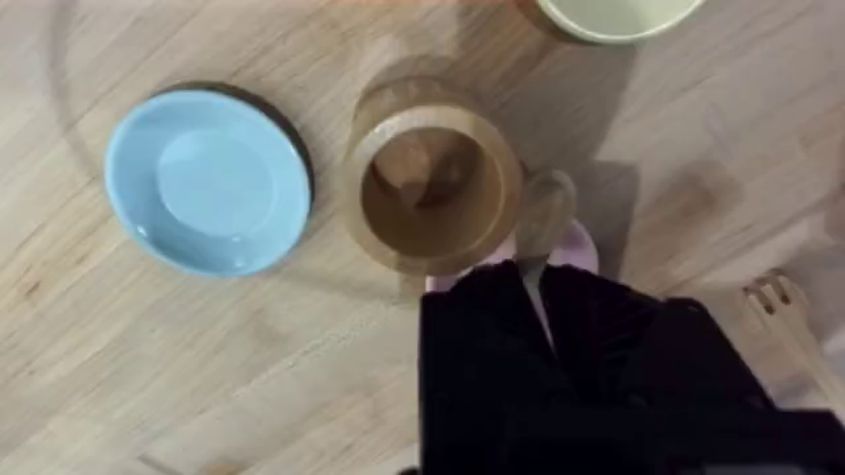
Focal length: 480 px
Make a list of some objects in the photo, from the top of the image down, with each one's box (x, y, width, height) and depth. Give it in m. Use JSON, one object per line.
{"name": "light blue plate", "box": [106, 90, 206, 186], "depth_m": 0.200}
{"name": "wooden fork", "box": [743, 269, 102, 148], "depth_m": 0.245}

